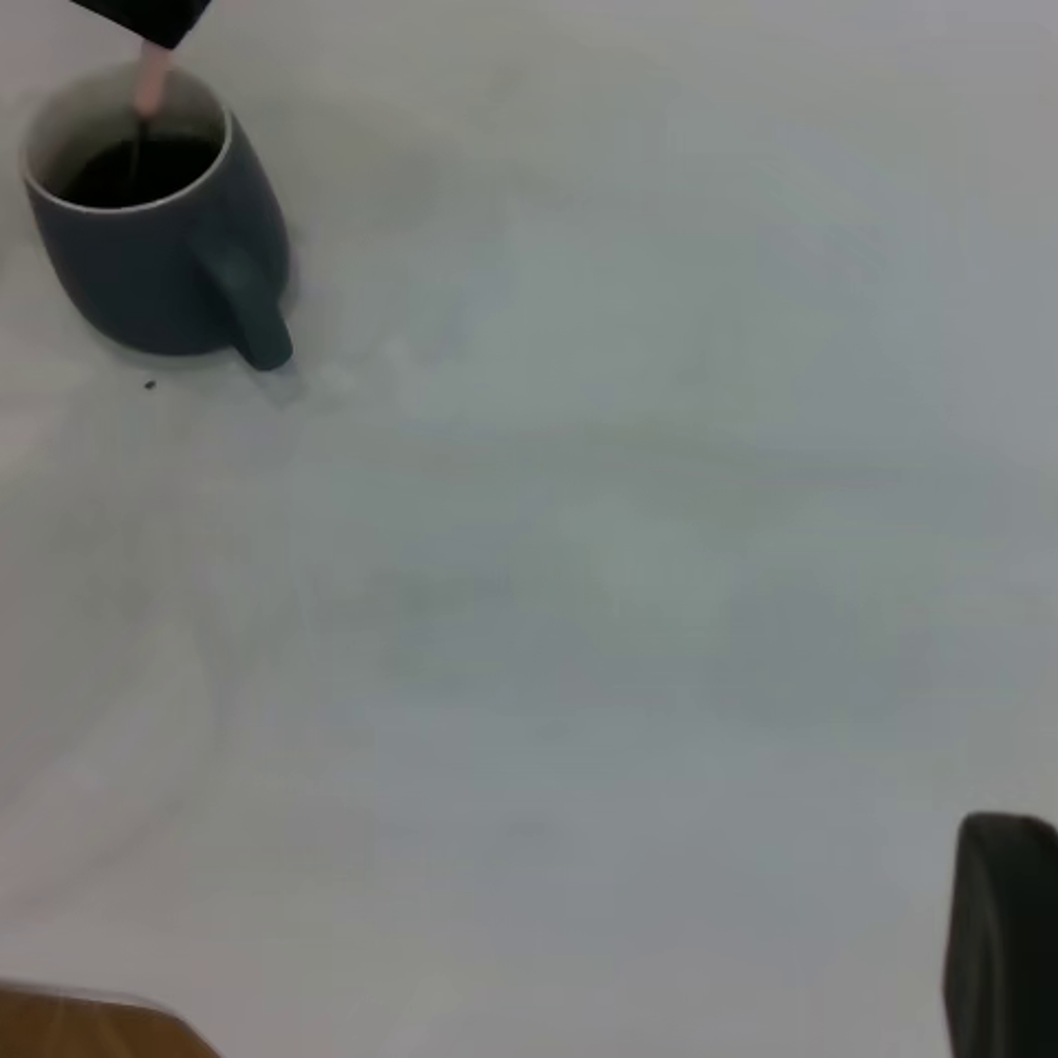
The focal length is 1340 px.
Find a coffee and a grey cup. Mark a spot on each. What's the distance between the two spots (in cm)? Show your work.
Coffee: pixel (142, 170), depth ≈ 56.8 cm
Grey cup: pixel (181, 274), depth ≈ 53.4 cm
Difference across the image ≈ 5.7 cm
Depth difference = 56.8 − 53.4 = 3.4 cm
Distance = √(difference across the image² + depth difference²) = √(5.7² + 3.4²) = 6.6 cm
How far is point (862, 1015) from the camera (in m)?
0.451
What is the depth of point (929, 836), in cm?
48.2
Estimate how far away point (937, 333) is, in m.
0.594
